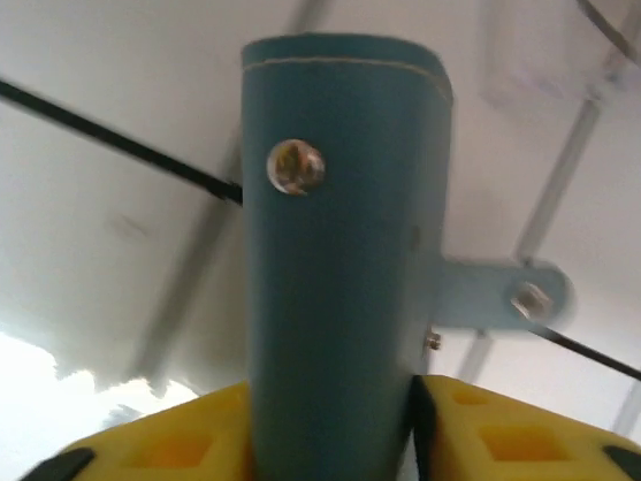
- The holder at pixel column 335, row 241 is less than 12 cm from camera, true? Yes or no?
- yes
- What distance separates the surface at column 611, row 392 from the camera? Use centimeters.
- 18.9 cm
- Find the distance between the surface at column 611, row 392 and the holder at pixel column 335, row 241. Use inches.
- 7.5 in
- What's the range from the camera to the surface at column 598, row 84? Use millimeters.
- 149 mm
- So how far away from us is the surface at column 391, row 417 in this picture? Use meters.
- 0.071 m
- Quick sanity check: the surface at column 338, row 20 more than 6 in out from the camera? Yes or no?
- no
